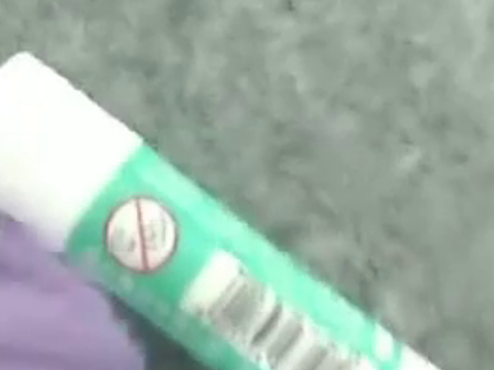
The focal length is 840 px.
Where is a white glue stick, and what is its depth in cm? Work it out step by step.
Position in the image: (30, 141)
Endpoints: (167, 334), (249, 226)
Size in the image = sqrt((249 - 167)^2 + (334 - 226)^2) = 136 px
Real size: about 1.9 cm
Distance from the camera = focal length * real size / size in the image = 840 * 1.9 / 136 = 11.7 cm
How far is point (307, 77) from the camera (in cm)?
13.8
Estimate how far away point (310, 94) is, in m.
0.138
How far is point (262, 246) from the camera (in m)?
0.119
